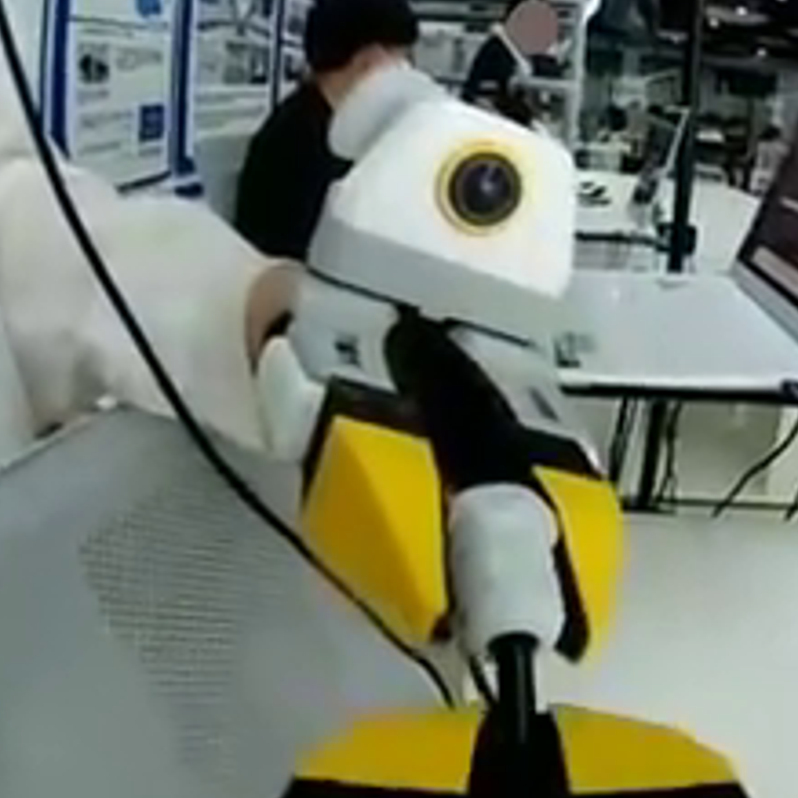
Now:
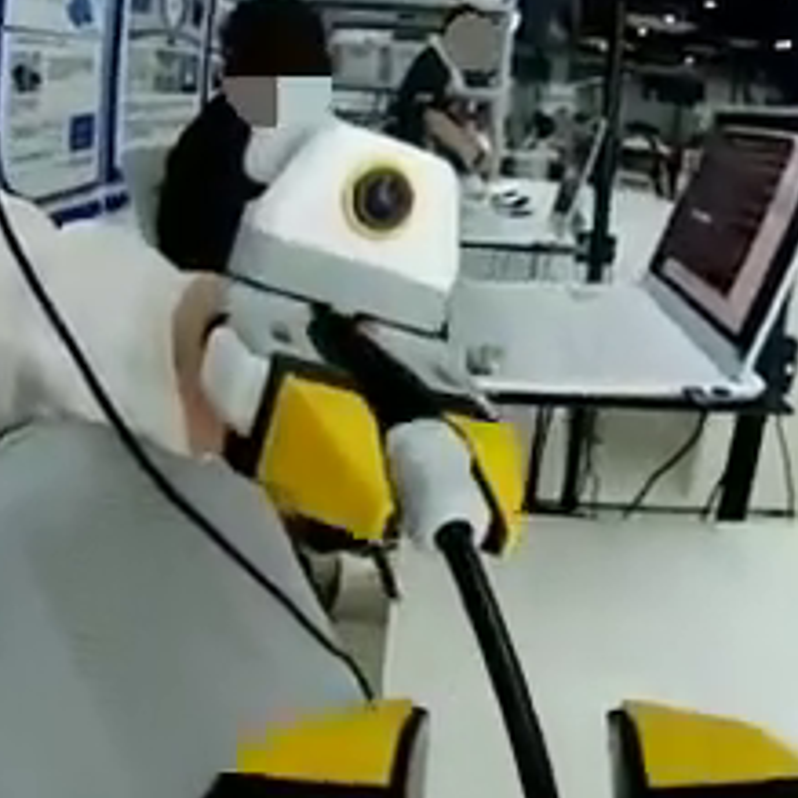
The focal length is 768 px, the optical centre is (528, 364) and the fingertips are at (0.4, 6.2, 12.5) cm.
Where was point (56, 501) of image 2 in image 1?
[114, 496]
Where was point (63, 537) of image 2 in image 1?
[122, 534]
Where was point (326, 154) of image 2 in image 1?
[421, 132]
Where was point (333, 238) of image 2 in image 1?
[424, 231]
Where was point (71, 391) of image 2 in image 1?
[134, 382]
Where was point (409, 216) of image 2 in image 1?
[514, 208]
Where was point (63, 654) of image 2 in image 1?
[118, 658]
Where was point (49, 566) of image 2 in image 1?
[105, 565]
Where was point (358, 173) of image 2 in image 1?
[457, 156]
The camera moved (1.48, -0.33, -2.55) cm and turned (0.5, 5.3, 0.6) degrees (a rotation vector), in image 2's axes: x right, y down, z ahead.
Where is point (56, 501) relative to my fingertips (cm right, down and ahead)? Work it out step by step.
In image 1: (114, 496)
Lens distortion: too large to triangulate
Estimated depth ≈ 24.9 cm
Right of the camera ≈ -17.9 cm
Down from the camera ≈ 5.2 cm
From the fingertips = (right, down, depth) − fingertips = (-17.9, 5.2, 24.9) − (0.4, 6.2, 12.5) = (-18.3, -1.0, 12.4) cm
If I closed now, would that point be between the fingertips? no
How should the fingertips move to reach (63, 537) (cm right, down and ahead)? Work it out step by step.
In image 1: (122, 534)
Lens distortion: too large to triangulate
Estimated depth ≈ 24.6 cm
Right of the camera ≈ -17.5 cm
Down from the camera ≈ 6.5 cm
From the fingertips = (right, down, depth) − fingertips = (-17.5, 6.5, 24.6) − (0.4, 6.2, 12.5) = (-17.9, 0.3, 12.1) cm
If I closed now, would that point be between the fingertips? no
